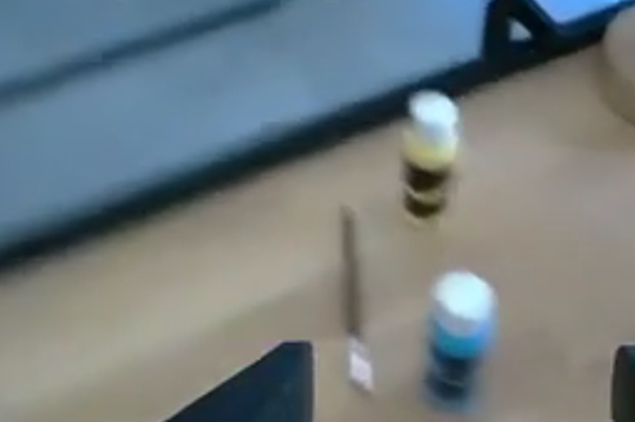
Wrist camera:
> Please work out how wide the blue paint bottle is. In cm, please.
3.2 cm.
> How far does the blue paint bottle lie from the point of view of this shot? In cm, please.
40.8 cm.
